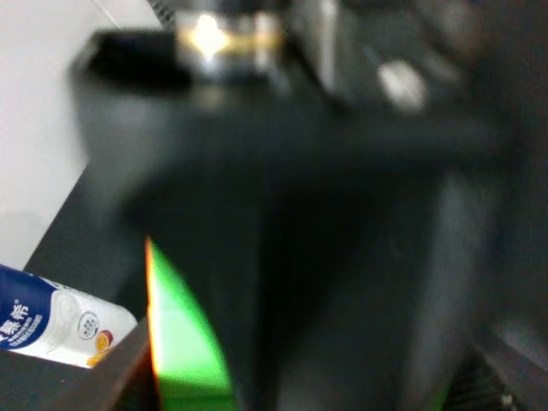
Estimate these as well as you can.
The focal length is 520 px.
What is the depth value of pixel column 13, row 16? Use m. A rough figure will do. approx. 0.51 m
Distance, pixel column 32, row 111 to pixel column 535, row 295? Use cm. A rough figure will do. approx. 46 cm
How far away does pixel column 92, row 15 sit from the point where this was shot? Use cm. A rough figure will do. approx. 56 cm
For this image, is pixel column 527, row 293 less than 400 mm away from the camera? yes
